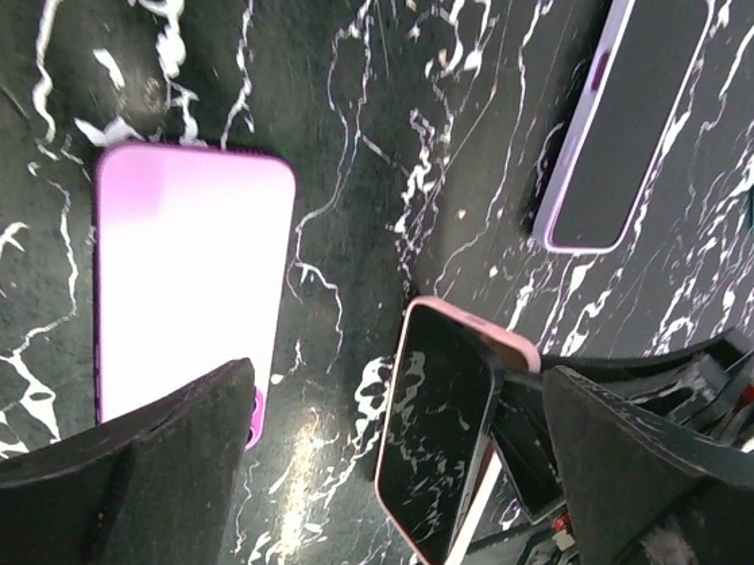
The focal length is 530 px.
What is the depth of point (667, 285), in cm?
42.6
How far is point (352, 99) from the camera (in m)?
0.215
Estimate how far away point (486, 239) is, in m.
0.292
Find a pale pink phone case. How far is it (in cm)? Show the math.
Location: (194, 221)
Edge pixels: (98, 279), (278, 303)
Size in the image = √((278 − 98)² + (303 − 279)²) = 182 px
Actual size ≈ 7.1 cm
Distance from the camera = focal length × actual size / size in the image = 530 × 7.1 / 182 = 20.7 cm
